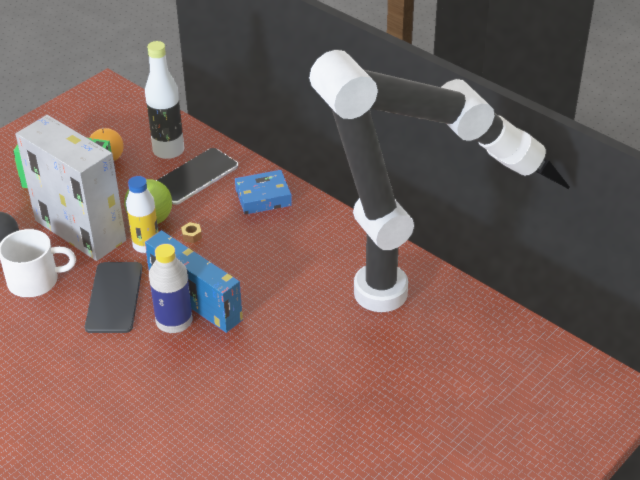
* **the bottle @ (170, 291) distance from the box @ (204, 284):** 0.2ft
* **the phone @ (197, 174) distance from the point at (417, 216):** 1.5ft
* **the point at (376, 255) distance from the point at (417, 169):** 1.5ft
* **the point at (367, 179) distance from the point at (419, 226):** 2.1ft
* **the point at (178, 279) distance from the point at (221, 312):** 0.3ft
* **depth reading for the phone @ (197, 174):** 7.2ft
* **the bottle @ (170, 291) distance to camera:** 6.1ft
